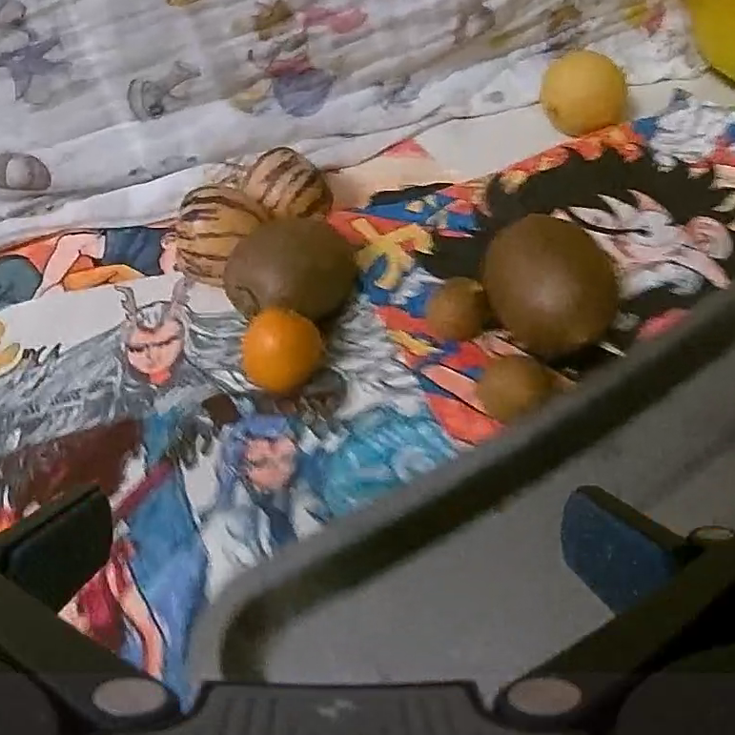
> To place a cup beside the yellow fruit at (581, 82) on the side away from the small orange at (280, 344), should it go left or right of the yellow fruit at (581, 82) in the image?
Right
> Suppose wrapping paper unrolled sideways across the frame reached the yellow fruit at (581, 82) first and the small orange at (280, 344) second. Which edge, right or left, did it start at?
Right
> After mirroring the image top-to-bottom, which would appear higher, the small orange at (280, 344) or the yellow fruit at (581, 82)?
The small orange
